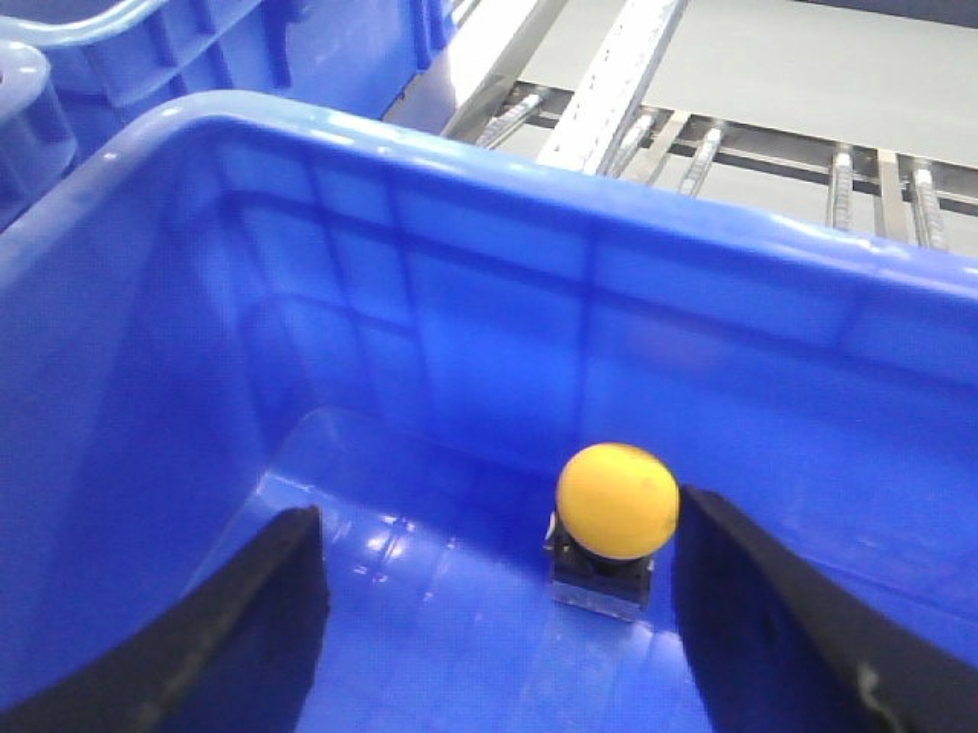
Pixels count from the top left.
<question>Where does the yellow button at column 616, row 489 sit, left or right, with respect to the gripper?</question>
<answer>Right</answer>
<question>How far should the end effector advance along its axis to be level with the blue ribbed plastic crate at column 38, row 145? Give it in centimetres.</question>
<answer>~16.5 cm</answer>
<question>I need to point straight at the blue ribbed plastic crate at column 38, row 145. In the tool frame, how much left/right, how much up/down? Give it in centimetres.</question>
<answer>15.5 cm left and 4.5 cm up</answer>
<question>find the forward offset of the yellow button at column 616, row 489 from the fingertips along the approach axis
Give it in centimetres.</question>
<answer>~10.9 cm</answer>
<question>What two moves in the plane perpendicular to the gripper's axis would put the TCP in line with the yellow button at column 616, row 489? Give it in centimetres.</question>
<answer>3.8 cm right and 5.4 cm down</answer>
